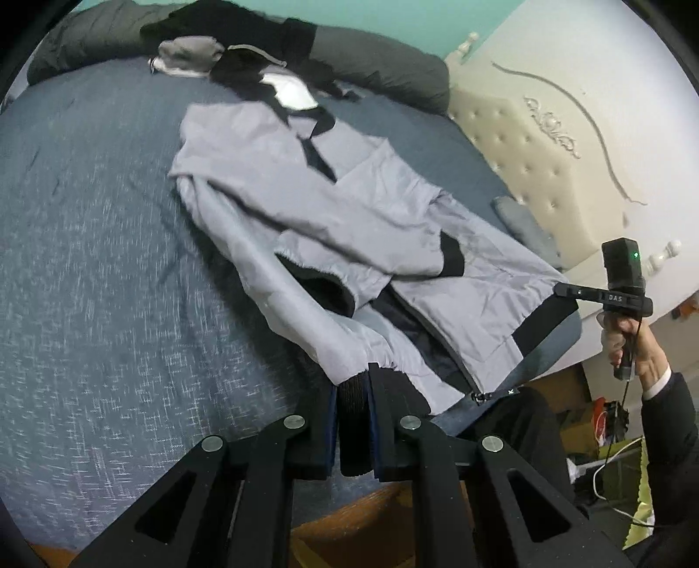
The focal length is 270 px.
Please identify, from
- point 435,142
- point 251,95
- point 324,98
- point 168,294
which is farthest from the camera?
point 435,142

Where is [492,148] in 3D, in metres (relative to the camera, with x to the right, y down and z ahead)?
(0.669, -0.685, 0.990)

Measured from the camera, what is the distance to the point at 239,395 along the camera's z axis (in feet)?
0.75

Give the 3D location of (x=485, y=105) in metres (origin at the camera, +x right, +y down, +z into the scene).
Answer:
(0.663, -0.924, 0.940)

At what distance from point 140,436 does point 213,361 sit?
11.2 centimetres

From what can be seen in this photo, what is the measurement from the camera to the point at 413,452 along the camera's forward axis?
0.215 ft

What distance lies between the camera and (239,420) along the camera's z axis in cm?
21.8

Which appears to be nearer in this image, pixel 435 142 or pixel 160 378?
pixel 160 378

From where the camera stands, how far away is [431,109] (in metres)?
1.02

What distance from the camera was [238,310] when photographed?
26.9cm

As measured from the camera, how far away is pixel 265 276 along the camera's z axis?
0.14 metres

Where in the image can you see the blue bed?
(88, 262)

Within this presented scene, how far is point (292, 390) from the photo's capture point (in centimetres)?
24.9

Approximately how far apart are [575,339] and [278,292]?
3.535 feet

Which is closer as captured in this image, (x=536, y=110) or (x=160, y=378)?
(x=160, y=378)

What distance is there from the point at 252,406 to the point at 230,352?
0.06 metres

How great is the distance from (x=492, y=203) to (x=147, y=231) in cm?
95.9

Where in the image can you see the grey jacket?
[306, 197]

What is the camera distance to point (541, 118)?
0.73 meters
